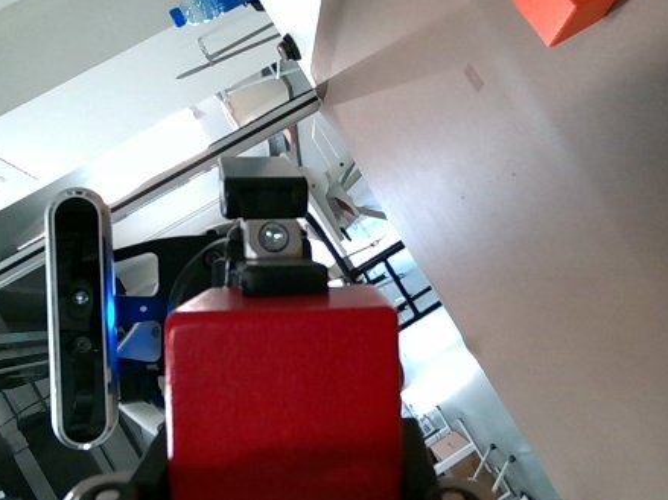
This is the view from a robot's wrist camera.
[request] Does the point at (403, 424) sit beyond the 30 cm mark from the camera?
A) Yes
B) No
[reply] B
[request] At what distance from the camera does the point at (537, 169) appear?
A) 9 cm
B) 18 cm
C) 64 cm
D) 34 cm
[reply] C
[request] Estimate depth: the point at (557, 145).
A) 58 cm
B) 125 cm
C) 85 cm
D) 39 cm
[reply] A
[request] Which is farther out, the point at (206, 338) or the point at (505, 338)?
A) the point at (206, 338)
B) the point at (505, 338)
[reply] B
[request] Pick the nearer of the point at (9, 82) and the point at (186, 22).
A) the point at (9, 82)
B) the point at (186, 22)
[reply] B
